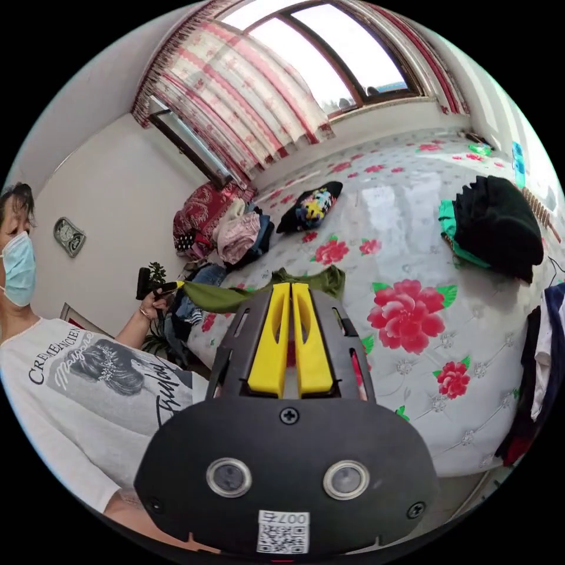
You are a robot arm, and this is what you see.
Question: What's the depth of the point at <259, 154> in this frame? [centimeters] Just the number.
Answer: 177

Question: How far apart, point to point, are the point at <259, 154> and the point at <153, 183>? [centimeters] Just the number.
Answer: 167

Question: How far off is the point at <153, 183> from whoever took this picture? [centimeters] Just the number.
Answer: 174

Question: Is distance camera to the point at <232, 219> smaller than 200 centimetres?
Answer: yes

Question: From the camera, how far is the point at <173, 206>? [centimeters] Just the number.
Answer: 205

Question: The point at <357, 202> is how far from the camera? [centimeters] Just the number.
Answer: 86

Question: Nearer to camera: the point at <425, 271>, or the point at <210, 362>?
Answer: point at <425, 271>

